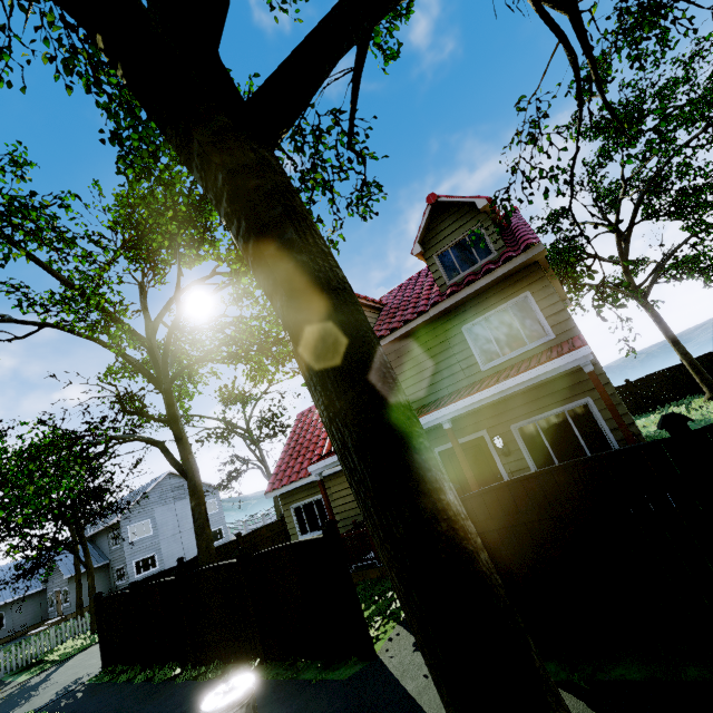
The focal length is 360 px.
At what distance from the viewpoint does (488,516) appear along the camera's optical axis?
502cm

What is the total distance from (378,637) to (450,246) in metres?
9.70

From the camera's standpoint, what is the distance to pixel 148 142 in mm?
6375

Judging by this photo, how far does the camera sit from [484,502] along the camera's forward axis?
199 inches

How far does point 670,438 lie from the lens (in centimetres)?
394

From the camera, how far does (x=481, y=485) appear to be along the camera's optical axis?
9914 millimetres

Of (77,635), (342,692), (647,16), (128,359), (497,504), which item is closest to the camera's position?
(497,504)

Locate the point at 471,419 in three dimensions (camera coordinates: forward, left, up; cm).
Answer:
(1006, -325, -178)

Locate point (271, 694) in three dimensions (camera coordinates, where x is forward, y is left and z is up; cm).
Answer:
(613, 147, -581)

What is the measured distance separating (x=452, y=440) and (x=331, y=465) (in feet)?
12.3

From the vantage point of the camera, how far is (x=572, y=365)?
23.1ft

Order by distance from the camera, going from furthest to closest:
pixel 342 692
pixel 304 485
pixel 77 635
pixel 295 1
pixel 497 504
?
1. pixel 77 635
2. pixel 304 485
3. pixel 295 1
4. pixel 342 692
5. pixel 497 504

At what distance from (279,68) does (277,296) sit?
2.05 metres

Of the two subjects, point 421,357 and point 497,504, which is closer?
point 497,504

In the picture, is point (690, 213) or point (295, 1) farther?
point (690, 213)

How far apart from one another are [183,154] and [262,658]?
9.25 metres

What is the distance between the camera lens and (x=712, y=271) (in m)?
14.4

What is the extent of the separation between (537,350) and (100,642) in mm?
16484

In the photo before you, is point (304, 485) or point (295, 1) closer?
point (295, 1)

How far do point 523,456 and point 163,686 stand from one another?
10324 millimetres

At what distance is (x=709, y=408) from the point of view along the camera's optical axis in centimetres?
1485

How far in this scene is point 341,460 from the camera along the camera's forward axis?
2.06 metres

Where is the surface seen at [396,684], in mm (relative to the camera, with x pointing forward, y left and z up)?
(5098, -566, -4691)
